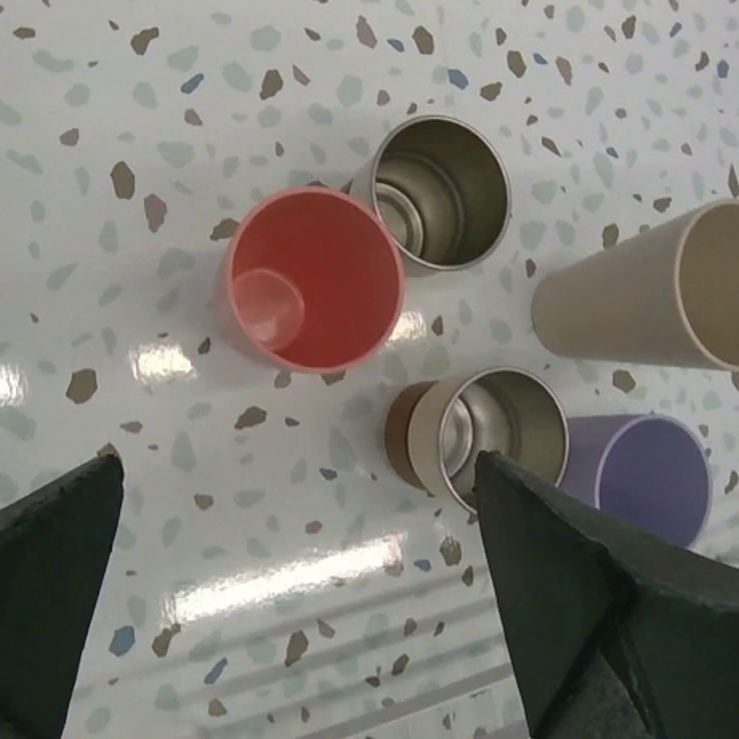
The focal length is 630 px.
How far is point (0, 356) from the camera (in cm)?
31.3
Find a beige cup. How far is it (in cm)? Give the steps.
Position in the image: (699, 290)
Opposite edges: (665, 223), (665, 364)
Apparent span = 364 - 223 = 141 px
Physical span ≈ 7.3 cm
Depth = focal length · physical span / apparent span = 630 · 7.3 / 141 = 32.6 cm
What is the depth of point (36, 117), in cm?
32.4
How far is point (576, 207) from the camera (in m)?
0.437
